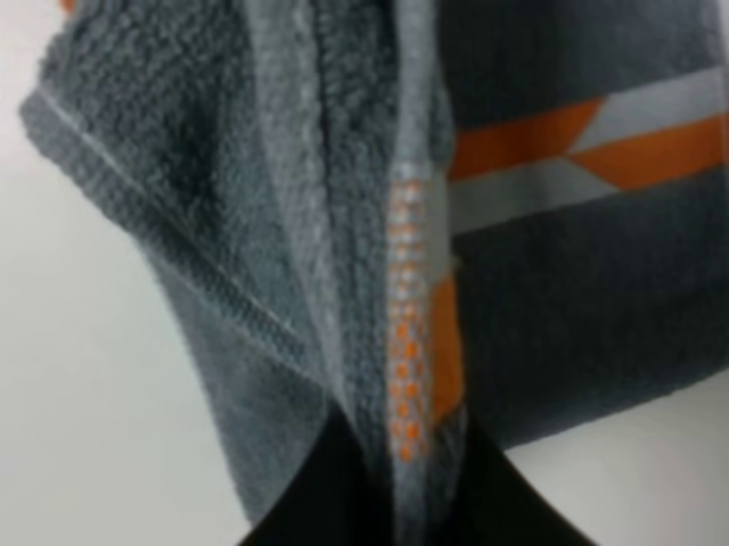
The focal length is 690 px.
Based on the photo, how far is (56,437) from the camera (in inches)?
9.68

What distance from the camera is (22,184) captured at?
0.226 m

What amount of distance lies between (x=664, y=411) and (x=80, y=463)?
8.39 inches

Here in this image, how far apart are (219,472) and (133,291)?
0.073m

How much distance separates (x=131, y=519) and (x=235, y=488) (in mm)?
41

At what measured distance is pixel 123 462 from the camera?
0.819 feet

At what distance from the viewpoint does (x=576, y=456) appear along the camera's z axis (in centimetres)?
26.1

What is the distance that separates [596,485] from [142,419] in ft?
0.556

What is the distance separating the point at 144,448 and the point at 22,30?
0.144 m

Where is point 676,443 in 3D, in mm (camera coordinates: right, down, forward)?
(117, 65, 263)

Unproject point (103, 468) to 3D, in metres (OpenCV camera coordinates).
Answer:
(-0.093, 0.071, 0.249)

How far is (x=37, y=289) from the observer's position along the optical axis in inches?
9.20

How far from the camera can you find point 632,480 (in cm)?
26.5

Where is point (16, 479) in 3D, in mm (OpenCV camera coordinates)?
(-123, 74, 248)

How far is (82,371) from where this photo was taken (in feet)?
0.791

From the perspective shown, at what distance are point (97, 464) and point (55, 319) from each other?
5.5 centimetres

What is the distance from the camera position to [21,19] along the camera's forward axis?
21.5 centimetres

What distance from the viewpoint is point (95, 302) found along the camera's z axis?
9.29 inches
